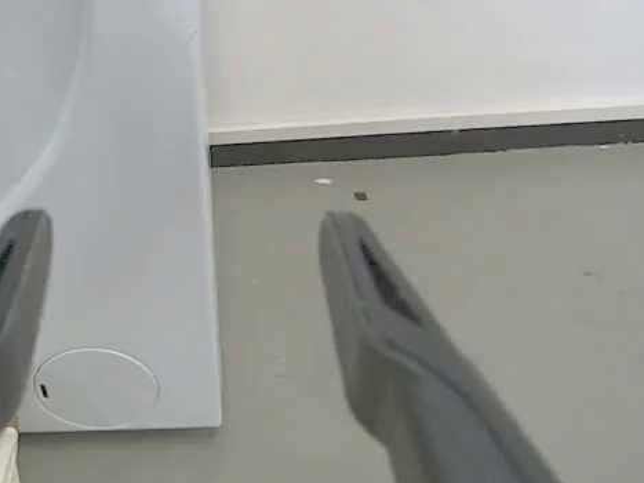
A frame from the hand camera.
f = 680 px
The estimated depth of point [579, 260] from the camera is 0.93 m.
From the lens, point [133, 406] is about 0.61 m away.
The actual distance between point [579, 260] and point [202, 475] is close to 0.55 m.
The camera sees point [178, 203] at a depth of 0.48 m.
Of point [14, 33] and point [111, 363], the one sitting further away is point [111, 363].
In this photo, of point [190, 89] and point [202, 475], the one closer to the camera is point [190, 89].
